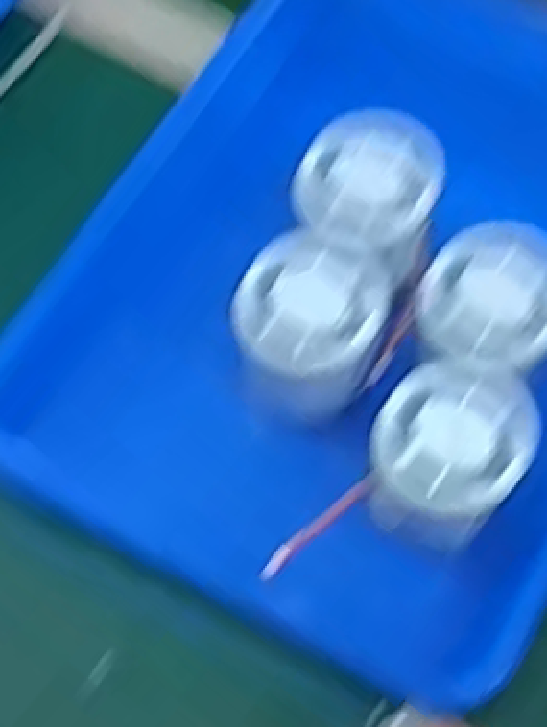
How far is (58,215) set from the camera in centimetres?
55.2

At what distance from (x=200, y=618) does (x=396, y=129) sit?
0.220 m

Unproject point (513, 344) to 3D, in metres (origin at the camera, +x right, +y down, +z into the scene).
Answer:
(0.094, -0.007, 0.426)

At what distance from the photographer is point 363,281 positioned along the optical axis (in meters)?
0.440

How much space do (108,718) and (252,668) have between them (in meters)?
0.061

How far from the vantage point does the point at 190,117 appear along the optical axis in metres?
0.531

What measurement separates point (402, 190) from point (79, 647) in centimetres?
23.0

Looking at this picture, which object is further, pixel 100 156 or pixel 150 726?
pixel 100 156

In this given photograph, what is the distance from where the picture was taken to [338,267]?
1.447ft

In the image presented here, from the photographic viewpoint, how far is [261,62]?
55.6 centimetres

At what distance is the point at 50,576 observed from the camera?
433 millimetres

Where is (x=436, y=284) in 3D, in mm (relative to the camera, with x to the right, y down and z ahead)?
(66, -31, 442)

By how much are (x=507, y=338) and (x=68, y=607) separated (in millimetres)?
206

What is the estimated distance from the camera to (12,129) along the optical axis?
22.35 inches

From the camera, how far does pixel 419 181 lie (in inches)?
18.06

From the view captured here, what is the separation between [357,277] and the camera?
17.29 inches

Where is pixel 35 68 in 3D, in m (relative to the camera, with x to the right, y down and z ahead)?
(-0.121, -0.149, 0.578)

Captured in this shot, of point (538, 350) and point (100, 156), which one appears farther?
point (100, 156)

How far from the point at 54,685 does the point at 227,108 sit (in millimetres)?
287

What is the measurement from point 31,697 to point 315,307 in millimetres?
194
